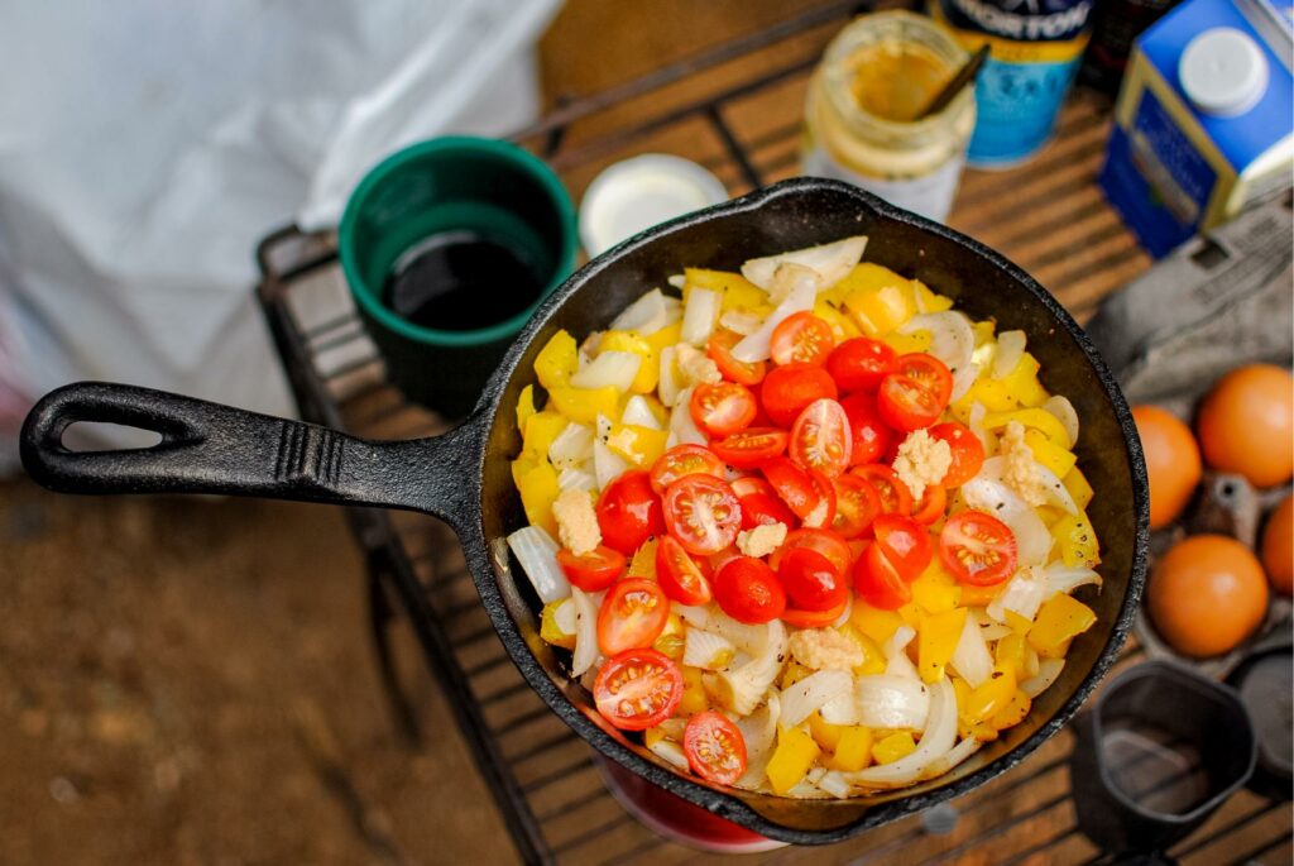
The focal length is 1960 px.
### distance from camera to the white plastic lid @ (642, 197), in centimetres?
96.7 centimetres

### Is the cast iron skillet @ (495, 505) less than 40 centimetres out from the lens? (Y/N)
N

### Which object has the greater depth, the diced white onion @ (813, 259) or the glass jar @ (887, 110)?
The glass jar

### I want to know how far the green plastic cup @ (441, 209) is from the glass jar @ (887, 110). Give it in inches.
7.9 inches

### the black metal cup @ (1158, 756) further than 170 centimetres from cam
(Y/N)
N

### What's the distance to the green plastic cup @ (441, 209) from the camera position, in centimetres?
86.6 centimetres

